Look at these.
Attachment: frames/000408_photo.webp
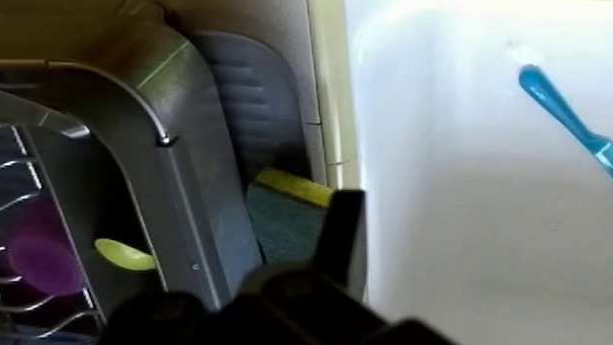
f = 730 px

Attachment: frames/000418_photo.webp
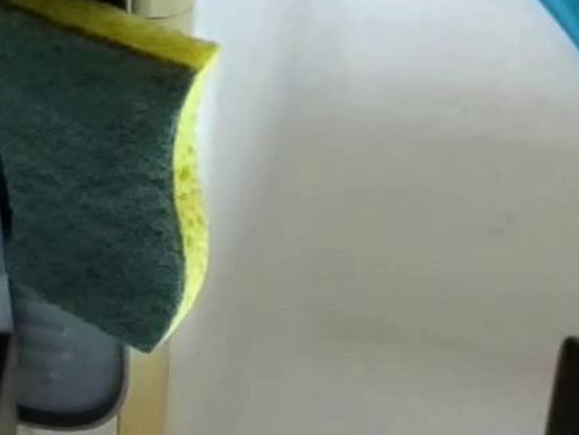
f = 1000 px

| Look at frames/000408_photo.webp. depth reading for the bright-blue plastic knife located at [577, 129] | 639mm |
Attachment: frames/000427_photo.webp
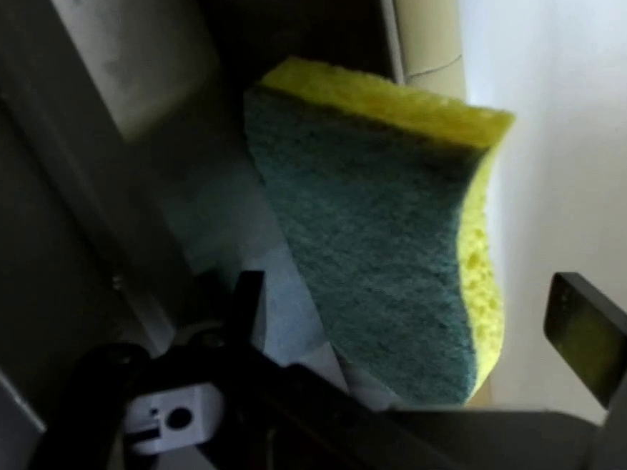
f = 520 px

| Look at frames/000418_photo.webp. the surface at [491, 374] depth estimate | 651mm |
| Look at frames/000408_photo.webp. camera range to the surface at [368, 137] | 555mm |
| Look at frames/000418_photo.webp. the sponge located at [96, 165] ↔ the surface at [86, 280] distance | 50mm |
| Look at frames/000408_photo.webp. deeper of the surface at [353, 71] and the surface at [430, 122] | the surface at [430, 122] |
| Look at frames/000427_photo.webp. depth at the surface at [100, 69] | 114mm |
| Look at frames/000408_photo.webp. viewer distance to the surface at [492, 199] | 717mm |
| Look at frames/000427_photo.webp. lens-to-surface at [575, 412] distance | 474mm |
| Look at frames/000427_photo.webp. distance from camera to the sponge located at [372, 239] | 149mm |
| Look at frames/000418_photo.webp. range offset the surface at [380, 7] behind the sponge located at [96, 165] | 220mm |
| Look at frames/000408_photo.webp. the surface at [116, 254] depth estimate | 426mm |
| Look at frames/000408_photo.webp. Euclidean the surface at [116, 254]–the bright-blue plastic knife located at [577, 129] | 420mm |
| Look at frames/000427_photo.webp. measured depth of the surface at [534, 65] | 289mm |
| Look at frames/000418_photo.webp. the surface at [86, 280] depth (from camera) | 344mm |
